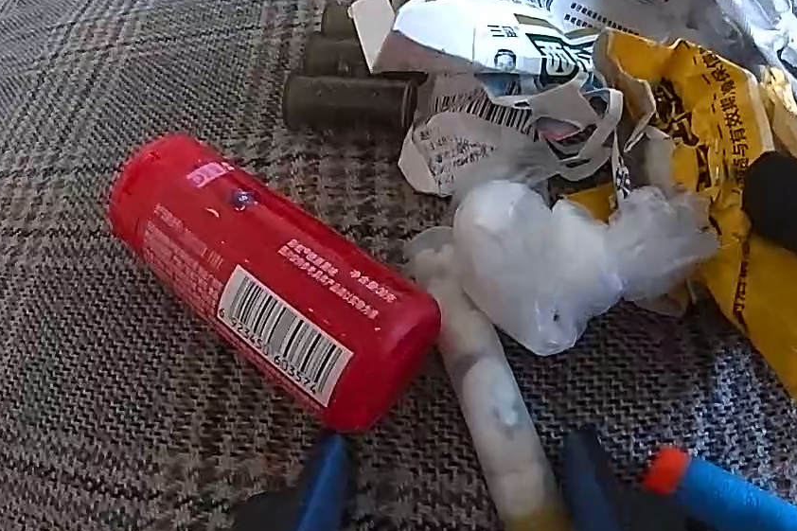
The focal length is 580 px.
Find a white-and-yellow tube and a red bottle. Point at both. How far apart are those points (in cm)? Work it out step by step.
White-and-yellow tube: pixel (513, 455), depth ≈ 11.4 cm
Red bottle: pixel (267, 283), depth ≈ 11.3 cm
Gap in the image plane ≈ 6.0 cm
Depth gap = 11.4 - 11.3 = 0.1 cm
Distance = sqrt(gap in the image plane^2 + depth gap^2) = sqrt(6.0^2 + 0.1^2) = 6.0 cm
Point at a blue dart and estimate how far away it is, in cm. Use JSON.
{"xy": [741, 511], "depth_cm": 10.7}
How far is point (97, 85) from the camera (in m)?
0.192
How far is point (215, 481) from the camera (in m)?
0.120
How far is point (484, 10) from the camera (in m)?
0.135
